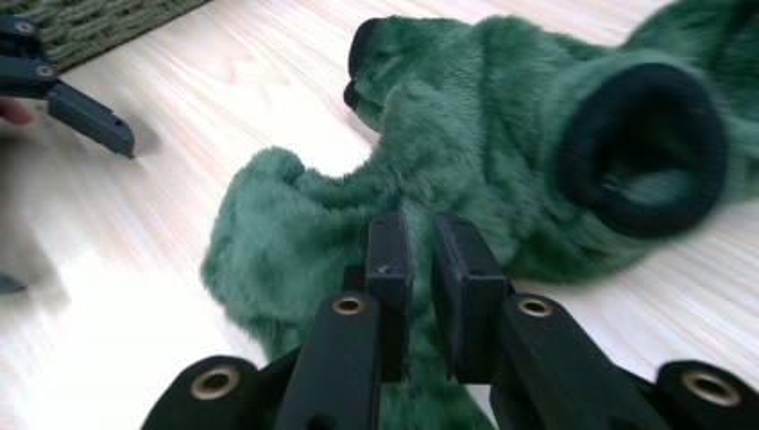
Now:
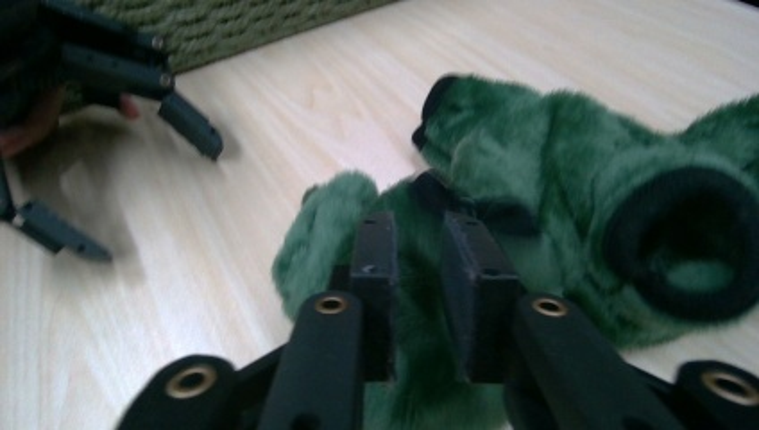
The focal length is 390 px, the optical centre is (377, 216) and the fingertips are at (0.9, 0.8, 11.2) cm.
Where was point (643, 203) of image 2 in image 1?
[591, 117]
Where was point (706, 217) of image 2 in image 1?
[657, 122]
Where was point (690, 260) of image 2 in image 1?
[646, 172]
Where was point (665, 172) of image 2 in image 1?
[609, 80]
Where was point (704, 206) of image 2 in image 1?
[654, 110]
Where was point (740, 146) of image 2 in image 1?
[681, 43]
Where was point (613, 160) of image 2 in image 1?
[554, 80]
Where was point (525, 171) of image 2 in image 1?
[463, 110]
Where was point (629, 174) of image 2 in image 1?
[572, 90]
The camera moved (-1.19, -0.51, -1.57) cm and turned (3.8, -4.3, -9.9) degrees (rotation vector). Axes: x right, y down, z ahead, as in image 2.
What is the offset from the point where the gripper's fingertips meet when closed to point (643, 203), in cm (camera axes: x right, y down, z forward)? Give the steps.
Match in image 1: (591, 117)
Lens distortion: small
With the camera's turn undone = (591, 117) rotated by (-3.8, 4.3, 9.9) degrees = (640, 182)
Disparity in y = 182 - 203 = -21 px
Pixels from centre = 182 - 216 = -34 px
Depth = (focal length × move down - pixels from centre × move ahead) / disparity = (390 × (-0.51) - (-34) × (-1.57)) / (-21) = (-198.9 - 53.38) / (-21) = -252.28 / (-21) = 12.0 cm
Right of the camera = (x - centre x) × depth / focal length = (643 - 377) × 12.0 / 390 = 8.2 cm
Down from the camera = (y - centre y) × depth / focal length = (203 - 216) × 12.0 / 390 = -0.4 cm
Offset = (right, down, depth) - fingertips = (8.2, -0.4, 12.0) - (0.9, 0.8, 11.2) = (7.3, -1.2, 0.8) cm
Would closing now pinch that exact spot? no
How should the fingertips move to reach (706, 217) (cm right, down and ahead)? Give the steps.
Match in image 1: (657, 122)
Lens distortion: small
With the camera's turn undone = (657, 122) rotated by (-3.8, 4.3, 9.9) degrees = (711, 198)
Disparity in y = 198 - 217 = -19 px
Pixels from centre = 198 - 216 = -18 px
Depth = (focal length × move down - pixels from centre × move ahead) / disparity = (390 × (-0.51) - (-18) × (-1.57)) / (-19) = (-198.9 - 28.26) / (-19) = -227.16 / (-19) = 12.0 cm
Right of the camera = (x - centre x) × depth / focal length = (706 - 377) × 12.0 / 390 = 10.1 cm
Down from the camera = (y - centre y) × depth / focal length = (217 - 216) × 12.0 / 390 = 0.0 cm
Offset = (right, down, depth) - fingertips = (10.1, 0.0, 12.0) - (0.9, 0.8, 11.2) = (9.2, -0.8, 0.8) cm
Would closing now pinch that exact spot? no
